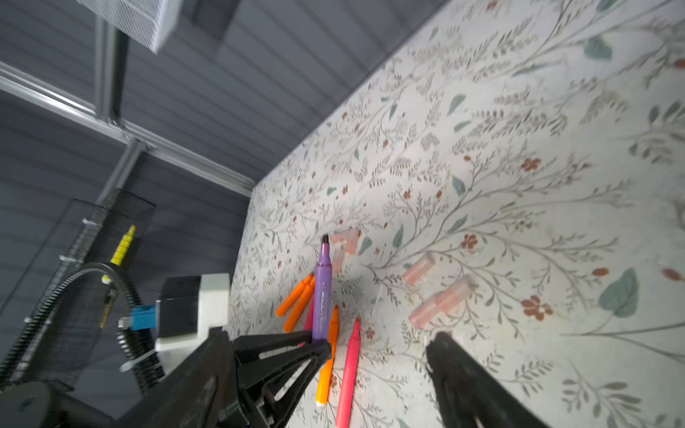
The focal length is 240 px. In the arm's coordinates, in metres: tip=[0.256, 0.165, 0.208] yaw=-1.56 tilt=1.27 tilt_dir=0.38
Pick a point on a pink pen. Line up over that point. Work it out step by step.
Pink pen: pixel (353, 345)
Spot straight below the gripper: (506, 368)
Offset right in the picture ≈ -0.163 m
Offset up in the picture ≈ 0.034 m
Picture right, in the arm's axes = (cos(yaw), sin(yaw)) = (cos(-1.56), sin(-1.56)) = (0.011, -1.000)
Picture up, in the arm's axes = (-sin(yaw), cos(yaw)) = (1.000, 0.011)
Move = offset right × picture right + offset up × picture up = -0.163 × (0.011, -1.000) + 0.034 × (1.000, 0.011) = (0.032, 0.163) m
Goal = tip + move = (0.256, 0.165) + (0.032, 0.163) = (0.288, 0.328) m
Distance to move = √(0.032² + 0.163²) = 0.166 m
Already lined up (within 0.02 m)? 0.166 ≥ 0.02, so no
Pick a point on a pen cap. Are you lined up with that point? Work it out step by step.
Pen cap: pixel (457, 291)
Spot straight below the gripper: (506, 368)
Offset right in the picture ≈ -0.015 m
Offset up in the picture ≈ 0.062 m
Picture right, in the arm's axes = (cos(yaw), sin(yaw)) = (cos(-1.56), sin(-1.56)) = (0.011, -1.000)
Picture up, in the arm's axes = (-sin(yaw), cos(yaw)) = (1.000, 0.011)
Move = offset right × picture right + offset up × picture up = -0.015 × (0.011, -1.000) + 0.062 × (1.000, 0.011) = (0.062, 0.016) m
Goal = tip + move = (0.256, 0.165) + (0.062, 0.016) = (0.318, 0.181) m
Distance to move = √(0.062² + 0.016²) = 0.064 m
Lined up (within 0.02 m)? 0.064 ≥ 0.02, so no
